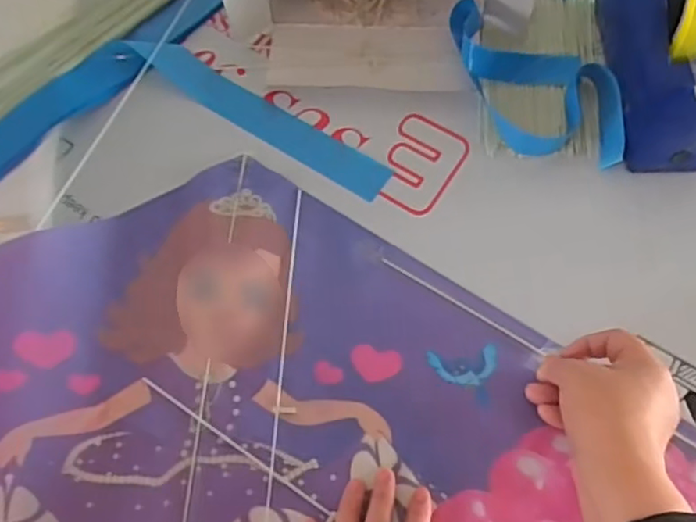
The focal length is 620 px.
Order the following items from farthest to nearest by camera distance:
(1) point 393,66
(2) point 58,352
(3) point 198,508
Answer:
(1) point 393,66
(2) point 58,352
(3) point 198,508

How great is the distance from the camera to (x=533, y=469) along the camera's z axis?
0.445 metres

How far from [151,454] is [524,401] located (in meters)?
0.279

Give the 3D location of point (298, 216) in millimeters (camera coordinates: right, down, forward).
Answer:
(-44, -39, 542)

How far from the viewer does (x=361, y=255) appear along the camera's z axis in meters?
0.524

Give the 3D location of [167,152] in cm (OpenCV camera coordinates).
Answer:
(-16.9, -10.1, 58.3)

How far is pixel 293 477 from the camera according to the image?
45.2cm

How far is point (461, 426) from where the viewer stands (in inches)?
18.13

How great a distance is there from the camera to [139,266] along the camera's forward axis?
531 millimetres

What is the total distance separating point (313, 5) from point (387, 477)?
46.5 centimetres

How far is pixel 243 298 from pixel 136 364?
9.9cm

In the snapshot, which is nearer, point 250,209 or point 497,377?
point 497,377

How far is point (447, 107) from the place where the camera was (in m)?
0.577

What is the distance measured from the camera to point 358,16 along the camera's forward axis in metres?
0.630

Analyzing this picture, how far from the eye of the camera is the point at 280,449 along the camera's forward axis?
1.512ft

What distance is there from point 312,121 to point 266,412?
272 mm

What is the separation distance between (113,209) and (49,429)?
203mm

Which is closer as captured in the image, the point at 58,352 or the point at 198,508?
the point at 198,508

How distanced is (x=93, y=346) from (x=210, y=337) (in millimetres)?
96

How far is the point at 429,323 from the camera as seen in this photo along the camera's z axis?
0.493 m

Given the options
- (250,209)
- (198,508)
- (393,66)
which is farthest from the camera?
(393,66)

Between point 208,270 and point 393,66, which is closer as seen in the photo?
point 208,270

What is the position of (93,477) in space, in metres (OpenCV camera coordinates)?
(-0.187, 0.160, 0.458)
